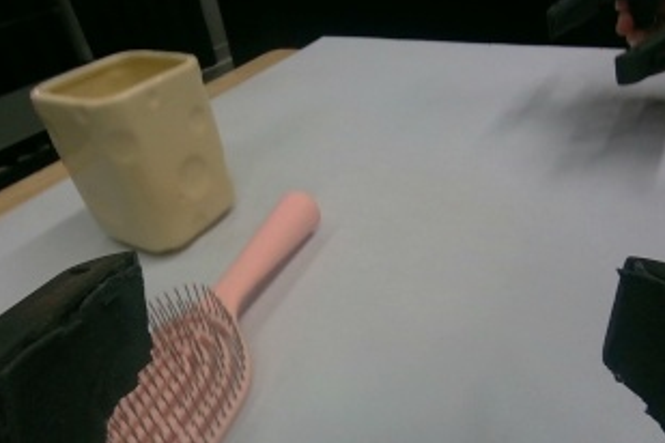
**Question:** What width must the gripper clear to close on the pink handle @ x=291, y=222? [inches] Digits only.
**Answer:** 0.9

**Question:** The pink handle @ x=291, y=222 and the brush @ x=171, y=420: which one is nearer to the camera?
**Answer:** brush

